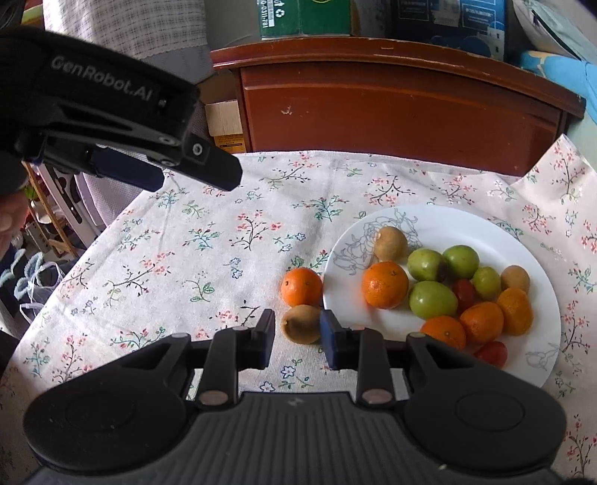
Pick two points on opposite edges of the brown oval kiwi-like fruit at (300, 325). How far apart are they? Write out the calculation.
True size ≈ 2.5 cm
Endpoints: (300, 305), (300, 344)
Size in the image = 344 − 305 = 39 px
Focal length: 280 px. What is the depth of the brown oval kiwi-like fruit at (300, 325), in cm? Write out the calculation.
Distance from the camera = focal length × true size ÷ size in the image = 280 × 2.5 ÷ 39 = 17.9 cm
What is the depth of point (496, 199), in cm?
27.0
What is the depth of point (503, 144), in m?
0.262
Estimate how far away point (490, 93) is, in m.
0.226
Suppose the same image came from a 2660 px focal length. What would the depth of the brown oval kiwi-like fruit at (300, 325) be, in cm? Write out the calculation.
Distance from the camera = focal length × true size ÷ size in the image = 2660 × 2.5 ÷ 39 = 170.5 cm
